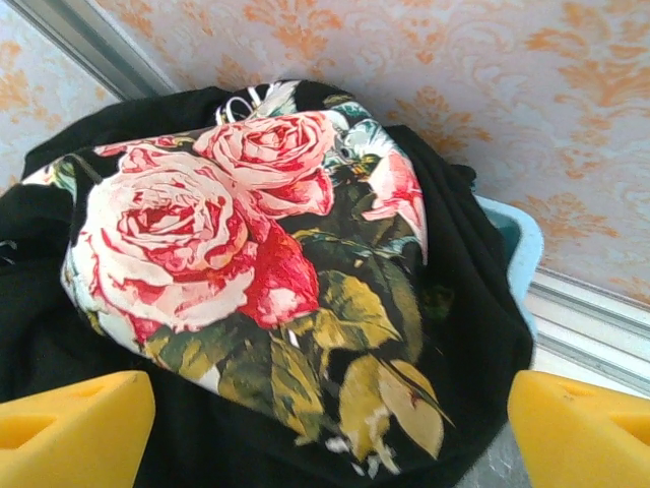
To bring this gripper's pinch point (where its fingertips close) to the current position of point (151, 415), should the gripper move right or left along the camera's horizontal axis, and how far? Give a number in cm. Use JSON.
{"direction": "left", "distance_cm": 4.2}

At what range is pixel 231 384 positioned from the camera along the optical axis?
0.119 m

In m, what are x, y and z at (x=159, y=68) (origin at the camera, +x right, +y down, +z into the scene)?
(-0.137, -0.139, 0.319)

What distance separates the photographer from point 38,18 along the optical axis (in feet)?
0.891

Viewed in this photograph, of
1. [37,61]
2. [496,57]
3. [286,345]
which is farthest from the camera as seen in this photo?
[37,61]

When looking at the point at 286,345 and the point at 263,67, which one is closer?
the point at 286,345

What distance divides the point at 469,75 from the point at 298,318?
0.387ft

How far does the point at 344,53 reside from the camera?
0.609 feet

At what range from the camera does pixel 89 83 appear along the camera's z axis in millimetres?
321

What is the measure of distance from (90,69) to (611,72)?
0.346 meters

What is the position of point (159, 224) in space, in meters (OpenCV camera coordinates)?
(-0.058, -0.006, 0.134)

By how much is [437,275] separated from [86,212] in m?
0.132

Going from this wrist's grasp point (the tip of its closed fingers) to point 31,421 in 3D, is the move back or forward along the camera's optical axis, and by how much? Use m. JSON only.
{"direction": "back", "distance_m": 0.023}

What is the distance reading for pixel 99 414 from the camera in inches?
2.81

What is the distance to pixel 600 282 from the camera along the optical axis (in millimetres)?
256

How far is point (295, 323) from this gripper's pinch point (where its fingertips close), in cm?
3.8

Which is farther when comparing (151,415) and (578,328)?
(578,328)

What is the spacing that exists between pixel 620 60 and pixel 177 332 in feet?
0.538

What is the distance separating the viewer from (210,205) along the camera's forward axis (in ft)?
0.464

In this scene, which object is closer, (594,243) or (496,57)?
(496,57)

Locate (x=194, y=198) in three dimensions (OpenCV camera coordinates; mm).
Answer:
(-48, -15, 141)

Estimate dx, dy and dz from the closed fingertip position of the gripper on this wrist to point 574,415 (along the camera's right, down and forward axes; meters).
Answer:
(0.043, -0.005, -0.025)

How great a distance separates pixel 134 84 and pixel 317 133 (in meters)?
0.235

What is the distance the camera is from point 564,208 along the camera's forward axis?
8.39 inches

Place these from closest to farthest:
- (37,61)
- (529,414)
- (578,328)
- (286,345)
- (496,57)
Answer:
(529,414) → (286,345) → (496,57) → (578,328) → (37,61)

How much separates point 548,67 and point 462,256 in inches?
2.88

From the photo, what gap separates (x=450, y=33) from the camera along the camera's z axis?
0.477ft
